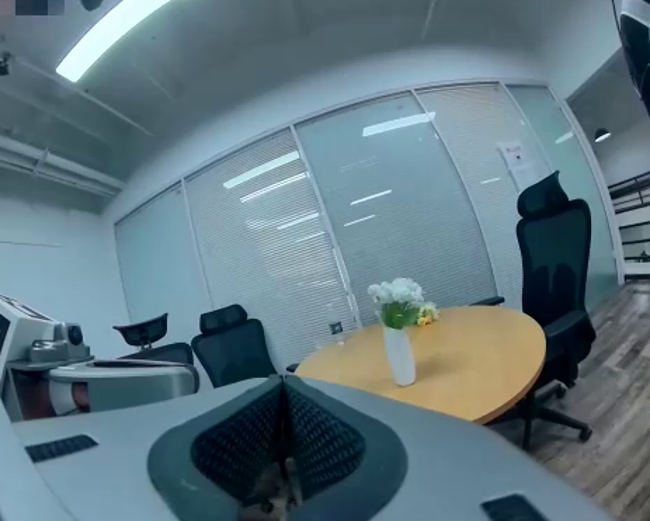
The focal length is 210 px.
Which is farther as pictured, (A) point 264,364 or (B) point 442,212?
(B) point 442,212

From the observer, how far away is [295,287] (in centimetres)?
150.7

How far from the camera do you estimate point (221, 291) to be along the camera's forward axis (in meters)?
1.524

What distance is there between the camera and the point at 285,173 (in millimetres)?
1564

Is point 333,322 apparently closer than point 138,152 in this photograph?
Yes

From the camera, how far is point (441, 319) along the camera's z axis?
1.025 m

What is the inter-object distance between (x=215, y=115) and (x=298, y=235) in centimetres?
146.3

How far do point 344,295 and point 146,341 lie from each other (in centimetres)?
132.5

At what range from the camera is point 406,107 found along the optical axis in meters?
1.564

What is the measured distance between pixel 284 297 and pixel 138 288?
1506mm

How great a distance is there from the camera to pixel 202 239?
155.9cm

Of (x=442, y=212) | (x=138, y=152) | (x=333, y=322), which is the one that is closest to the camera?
(x=333, y=322)

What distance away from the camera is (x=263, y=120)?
5.254ft

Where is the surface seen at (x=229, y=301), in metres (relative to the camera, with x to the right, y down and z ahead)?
(-0.737, 0.319, 1.516)

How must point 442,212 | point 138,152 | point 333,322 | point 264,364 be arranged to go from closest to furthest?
point 333,322
point 264,364
point 442,212
point 138,152

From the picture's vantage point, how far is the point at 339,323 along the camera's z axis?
1.119 meters

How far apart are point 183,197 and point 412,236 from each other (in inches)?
75.26

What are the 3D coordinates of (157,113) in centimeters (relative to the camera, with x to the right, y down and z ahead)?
(-180.5, -174.3, 167.5)

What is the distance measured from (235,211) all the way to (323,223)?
0.710 metres

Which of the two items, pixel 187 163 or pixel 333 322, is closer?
pixel 333 322

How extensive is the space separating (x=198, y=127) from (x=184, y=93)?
63.9 cm

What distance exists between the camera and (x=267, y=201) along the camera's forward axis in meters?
1.556

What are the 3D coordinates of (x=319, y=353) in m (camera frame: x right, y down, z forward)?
(-0.019, 0.488, 1.065)
